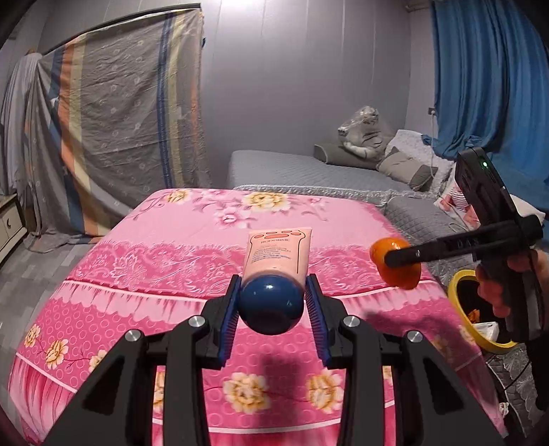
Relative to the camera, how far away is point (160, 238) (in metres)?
0.405

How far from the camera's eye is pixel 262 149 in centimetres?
195.9

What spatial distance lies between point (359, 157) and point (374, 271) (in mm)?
1757

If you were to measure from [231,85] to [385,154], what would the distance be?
1612 mm

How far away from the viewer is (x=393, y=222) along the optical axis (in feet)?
3.856

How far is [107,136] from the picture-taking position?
1.077 metres

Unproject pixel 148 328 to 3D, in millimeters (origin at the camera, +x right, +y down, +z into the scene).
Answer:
(-163, 136, 223)

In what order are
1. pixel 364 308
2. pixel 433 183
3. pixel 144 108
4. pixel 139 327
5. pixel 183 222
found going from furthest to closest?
pixel 433 183 → pixel 144 108 → pixel 183 222 → pixel 364 308 → pixel 139 327

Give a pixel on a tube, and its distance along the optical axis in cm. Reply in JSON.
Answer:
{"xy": [277, 256], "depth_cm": 12.7}

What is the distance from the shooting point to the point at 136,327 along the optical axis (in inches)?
8.60

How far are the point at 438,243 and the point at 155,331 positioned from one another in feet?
1.071

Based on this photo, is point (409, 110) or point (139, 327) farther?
point (409, 110)

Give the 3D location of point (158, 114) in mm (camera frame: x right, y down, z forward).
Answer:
(-748, -700, 1131)

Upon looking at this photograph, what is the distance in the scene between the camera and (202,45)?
46.98 inches

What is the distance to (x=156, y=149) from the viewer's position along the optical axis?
123.2 cm

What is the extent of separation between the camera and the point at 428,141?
4.966 ft

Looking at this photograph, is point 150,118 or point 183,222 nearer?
point 183,222

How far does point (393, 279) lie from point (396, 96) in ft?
8.609

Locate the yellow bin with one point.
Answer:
[456, 306]
